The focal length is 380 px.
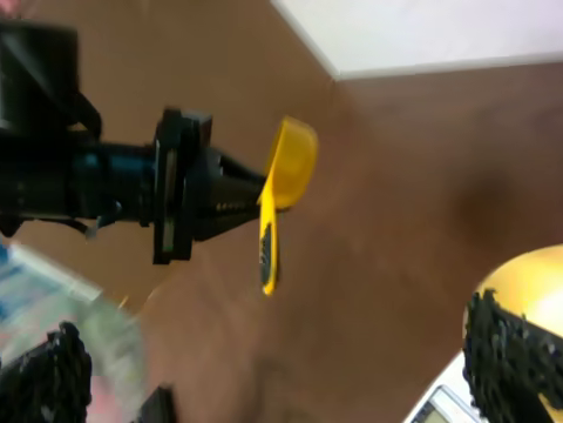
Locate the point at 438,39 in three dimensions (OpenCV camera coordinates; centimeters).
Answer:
(25.4, -28.0, 62.9)

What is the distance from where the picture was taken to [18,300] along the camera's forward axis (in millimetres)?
856

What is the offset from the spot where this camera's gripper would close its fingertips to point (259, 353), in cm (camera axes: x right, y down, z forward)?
(-2.7, 17.0, 45.6)

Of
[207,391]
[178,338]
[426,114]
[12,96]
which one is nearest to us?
[12,96]

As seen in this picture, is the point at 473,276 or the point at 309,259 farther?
the point at 309,259

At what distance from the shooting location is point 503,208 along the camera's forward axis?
426 mm

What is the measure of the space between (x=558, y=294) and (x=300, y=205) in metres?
0.48

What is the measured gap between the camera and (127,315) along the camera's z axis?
971 mm

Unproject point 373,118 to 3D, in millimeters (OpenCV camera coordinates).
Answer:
(176, -180, 742)

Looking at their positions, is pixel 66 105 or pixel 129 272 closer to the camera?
pixel 66 105

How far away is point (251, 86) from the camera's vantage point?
36.20 inches

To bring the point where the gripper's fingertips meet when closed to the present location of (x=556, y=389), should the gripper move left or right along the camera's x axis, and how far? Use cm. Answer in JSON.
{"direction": "right", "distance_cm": 5.1}

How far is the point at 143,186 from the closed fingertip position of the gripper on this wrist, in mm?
182

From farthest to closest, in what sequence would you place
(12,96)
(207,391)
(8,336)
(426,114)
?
(8,336) > (426,114) > (207,391) > (12,96)

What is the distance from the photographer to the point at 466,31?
57.6 centimetres

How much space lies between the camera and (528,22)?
494 millimetres

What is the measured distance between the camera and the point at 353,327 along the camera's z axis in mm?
466

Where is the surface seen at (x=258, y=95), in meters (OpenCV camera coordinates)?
(-0.057, -0.284, 0.934)

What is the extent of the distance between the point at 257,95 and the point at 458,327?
720 mm

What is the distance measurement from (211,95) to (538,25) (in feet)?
2.07

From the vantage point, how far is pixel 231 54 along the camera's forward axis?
87.8cm

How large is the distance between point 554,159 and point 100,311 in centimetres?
96.9

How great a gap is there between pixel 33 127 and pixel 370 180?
500mm

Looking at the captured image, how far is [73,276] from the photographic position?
0.89 meters

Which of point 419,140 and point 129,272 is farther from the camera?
point 129,272

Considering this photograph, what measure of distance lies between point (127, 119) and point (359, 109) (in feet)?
1.67

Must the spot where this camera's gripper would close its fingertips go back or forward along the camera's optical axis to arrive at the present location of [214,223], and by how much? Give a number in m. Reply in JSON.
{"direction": "forward", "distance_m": 0.171}
